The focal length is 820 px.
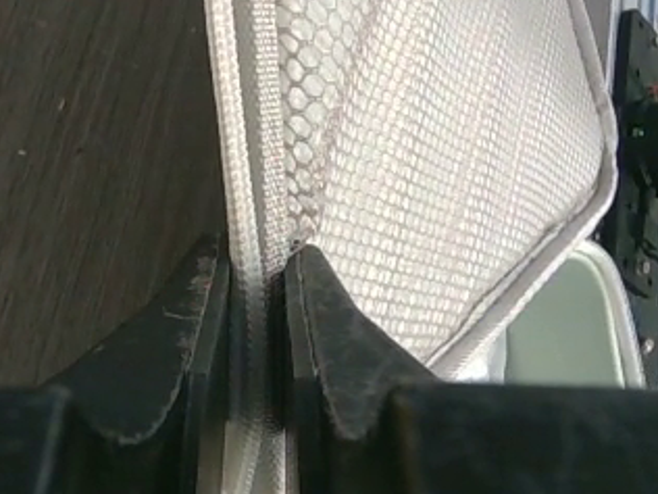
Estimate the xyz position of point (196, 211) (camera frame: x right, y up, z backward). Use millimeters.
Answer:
(-48, 13, -294)

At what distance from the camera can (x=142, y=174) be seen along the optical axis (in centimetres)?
27.7

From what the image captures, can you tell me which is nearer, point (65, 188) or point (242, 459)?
point (242, 459)

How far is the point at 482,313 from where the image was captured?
0.240 meters

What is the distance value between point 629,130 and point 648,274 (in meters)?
0.099

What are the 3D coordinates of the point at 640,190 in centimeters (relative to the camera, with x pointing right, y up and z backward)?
(21.0, 3.9, -56.9)

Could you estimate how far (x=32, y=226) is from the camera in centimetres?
24.5

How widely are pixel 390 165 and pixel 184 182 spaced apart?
119 millimetres

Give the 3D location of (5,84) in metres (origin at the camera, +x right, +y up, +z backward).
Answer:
(-0.099, 0.049, -0.239)

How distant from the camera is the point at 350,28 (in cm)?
17.1

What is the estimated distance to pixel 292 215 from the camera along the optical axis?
147mm

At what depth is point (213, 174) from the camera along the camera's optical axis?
300 mm

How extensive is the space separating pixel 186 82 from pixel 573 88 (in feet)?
0.466

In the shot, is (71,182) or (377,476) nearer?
(377,476)

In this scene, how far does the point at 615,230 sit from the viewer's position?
547mm

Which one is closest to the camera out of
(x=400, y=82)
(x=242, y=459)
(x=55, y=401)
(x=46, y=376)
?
(x=55, y=401)

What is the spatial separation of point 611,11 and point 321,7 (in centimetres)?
48.4

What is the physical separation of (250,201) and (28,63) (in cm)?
14.8

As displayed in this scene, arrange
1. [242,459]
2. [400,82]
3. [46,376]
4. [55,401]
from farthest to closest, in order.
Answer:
1. [46,376]
2. [400,82]
3. [242,459]
4. [55,401]

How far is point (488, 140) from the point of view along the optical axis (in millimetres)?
242

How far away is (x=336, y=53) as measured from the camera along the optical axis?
16.5 cm

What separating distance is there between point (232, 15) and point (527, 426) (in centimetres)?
11.0

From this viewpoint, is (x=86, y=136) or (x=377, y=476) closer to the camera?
(x=377, y=476)
